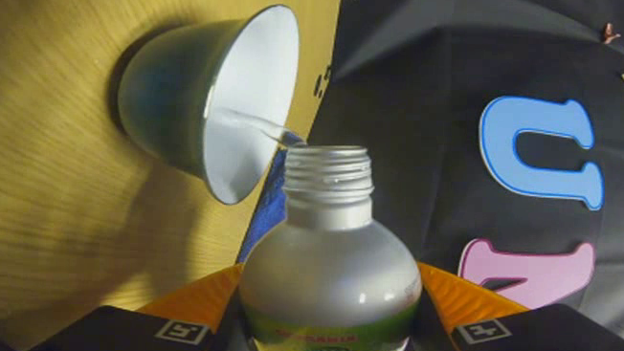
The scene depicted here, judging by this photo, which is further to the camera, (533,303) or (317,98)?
(317,98)

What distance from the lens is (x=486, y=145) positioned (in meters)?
0.53

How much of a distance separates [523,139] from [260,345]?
63.3 cm

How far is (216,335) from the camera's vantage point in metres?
0.08

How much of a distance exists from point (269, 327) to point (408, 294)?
0.05 m

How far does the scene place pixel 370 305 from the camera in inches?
3.36

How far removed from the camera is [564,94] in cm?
48.7

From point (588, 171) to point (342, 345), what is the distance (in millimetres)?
693

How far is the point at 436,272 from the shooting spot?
0.386ft

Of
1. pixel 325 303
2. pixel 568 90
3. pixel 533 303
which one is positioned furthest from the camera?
pixel 568 90

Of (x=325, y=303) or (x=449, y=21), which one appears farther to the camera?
(x=449, y=21)

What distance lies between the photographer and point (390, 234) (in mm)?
105

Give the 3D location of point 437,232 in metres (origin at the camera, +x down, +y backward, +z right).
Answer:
(0.117, -0.488, 0.216)

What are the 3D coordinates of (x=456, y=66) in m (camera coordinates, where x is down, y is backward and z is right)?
(-0.253, -0.541, 0.300)

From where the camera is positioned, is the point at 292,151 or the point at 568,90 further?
the point at 568,90

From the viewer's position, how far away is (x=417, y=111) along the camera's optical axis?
586mm

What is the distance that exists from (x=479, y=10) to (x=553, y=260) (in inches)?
23.90

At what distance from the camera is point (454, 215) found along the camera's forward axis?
1.619ft

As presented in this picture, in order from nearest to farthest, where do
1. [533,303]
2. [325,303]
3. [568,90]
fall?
[325,303] → [533,303] → [568,90]

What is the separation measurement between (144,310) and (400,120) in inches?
23.39

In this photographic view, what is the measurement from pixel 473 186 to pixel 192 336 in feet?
1.80

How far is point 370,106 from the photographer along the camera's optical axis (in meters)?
0.61

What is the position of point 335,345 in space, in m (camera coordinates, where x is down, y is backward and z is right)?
(0.064, -0.086, 0.007)
